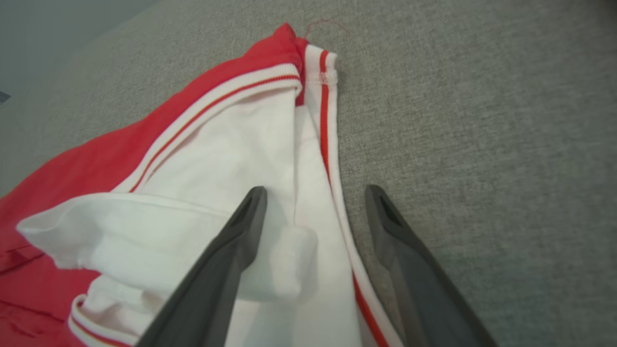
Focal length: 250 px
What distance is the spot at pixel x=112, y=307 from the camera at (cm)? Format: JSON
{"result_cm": 11.1}
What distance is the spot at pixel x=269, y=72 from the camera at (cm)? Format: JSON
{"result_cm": 11.3}
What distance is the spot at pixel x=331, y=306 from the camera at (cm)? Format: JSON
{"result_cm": 8.8}
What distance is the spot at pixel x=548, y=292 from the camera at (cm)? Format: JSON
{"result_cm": 7.3}
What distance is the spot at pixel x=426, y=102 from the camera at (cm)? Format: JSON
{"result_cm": 10.4}
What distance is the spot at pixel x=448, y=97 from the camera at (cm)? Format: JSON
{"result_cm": 10.1}
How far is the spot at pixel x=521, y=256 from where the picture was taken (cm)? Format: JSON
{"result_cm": 7.8}
